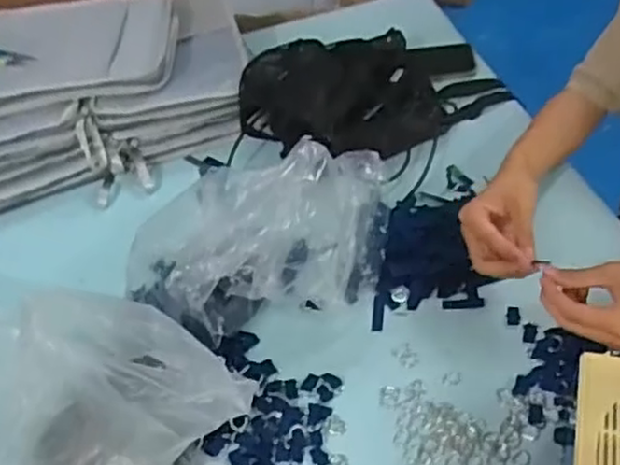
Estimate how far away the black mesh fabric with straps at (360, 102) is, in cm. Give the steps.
Endpoints: (239, 122), (511, 92)
Real size ≈ 38.0 cm
Size in the image = sqrt((511 - 239)^2 + (122 - 92)^2) = 274 px
Focal length ≈ 690 px
Distance from the camera = focal length * real size / size in the image = 690 * 38.0 / 274 = 95.7 cm
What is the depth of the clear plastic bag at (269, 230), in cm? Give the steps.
Endpoints: (126, 284), (382, 203)
Real size ≈ 30.8 cm
Size in the image = sqrt((382 - 126)^2 + (284 - 203)^2) = 269 px
Distance from the camera = focal length * real size / size in the image = 690 * 30.8 / 269 = 79.0 cm
